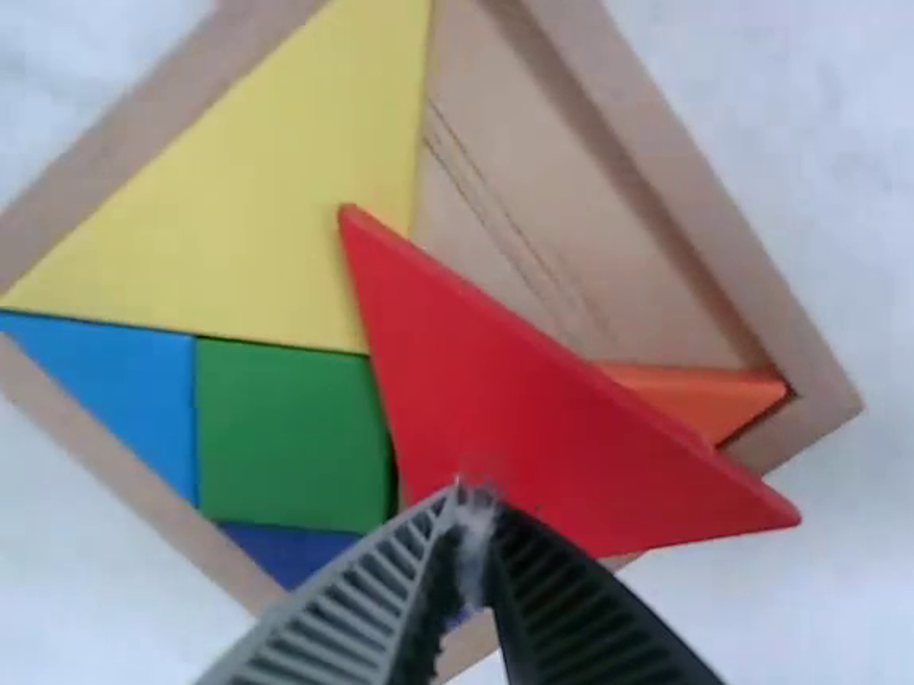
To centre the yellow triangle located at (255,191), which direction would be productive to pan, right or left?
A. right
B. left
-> B
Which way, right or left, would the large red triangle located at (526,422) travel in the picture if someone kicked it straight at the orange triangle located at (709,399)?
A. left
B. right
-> B
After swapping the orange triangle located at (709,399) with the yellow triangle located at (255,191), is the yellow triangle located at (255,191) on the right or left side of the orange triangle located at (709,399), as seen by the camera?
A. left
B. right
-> B
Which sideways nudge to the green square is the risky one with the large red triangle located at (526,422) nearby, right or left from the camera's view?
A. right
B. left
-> A
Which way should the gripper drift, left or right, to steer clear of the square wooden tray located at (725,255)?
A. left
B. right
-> A
